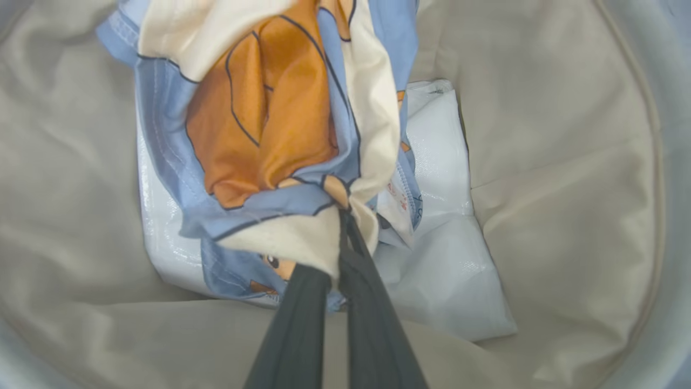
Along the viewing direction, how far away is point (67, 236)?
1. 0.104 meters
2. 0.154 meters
2.
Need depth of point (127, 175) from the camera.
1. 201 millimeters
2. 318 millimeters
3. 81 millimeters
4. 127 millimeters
1.
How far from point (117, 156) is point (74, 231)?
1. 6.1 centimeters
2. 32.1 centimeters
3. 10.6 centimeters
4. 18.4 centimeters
1.
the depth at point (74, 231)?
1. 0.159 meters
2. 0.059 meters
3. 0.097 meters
1.
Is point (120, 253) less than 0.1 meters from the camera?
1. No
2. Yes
1.
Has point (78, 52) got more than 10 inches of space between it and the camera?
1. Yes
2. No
2.
